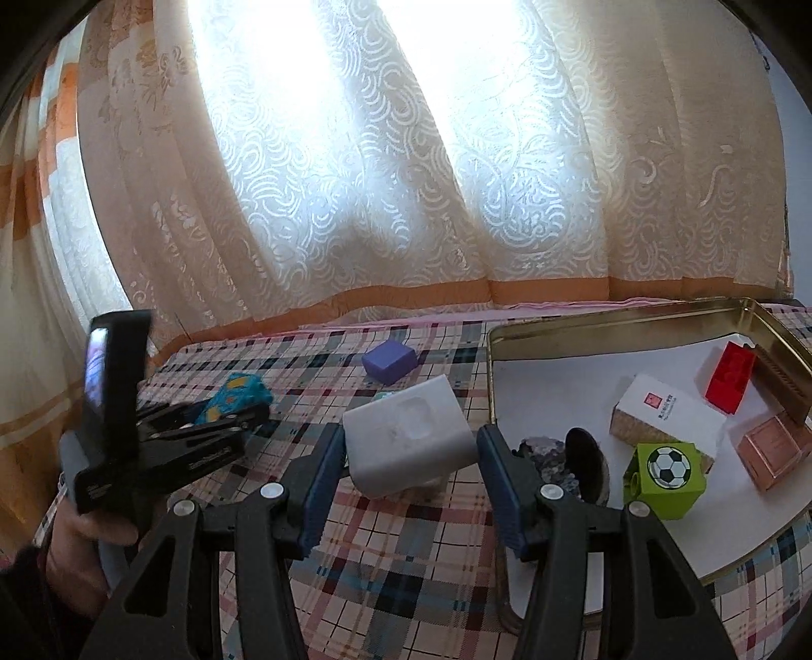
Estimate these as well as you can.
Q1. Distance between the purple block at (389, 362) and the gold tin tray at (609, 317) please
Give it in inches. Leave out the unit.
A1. 7.6

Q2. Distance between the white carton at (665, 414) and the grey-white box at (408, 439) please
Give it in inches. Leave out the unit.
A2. 6.0

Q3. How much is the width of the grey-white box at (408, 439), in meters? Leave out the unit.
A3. 0.046

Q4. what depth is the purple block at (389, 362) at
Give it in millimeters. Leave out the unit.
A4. 280

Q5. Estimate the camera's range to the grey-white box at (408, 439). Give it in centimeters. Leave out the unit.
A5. 11.0

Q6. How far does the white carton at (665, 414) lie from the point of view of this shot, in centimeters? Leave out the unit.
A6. 13.5

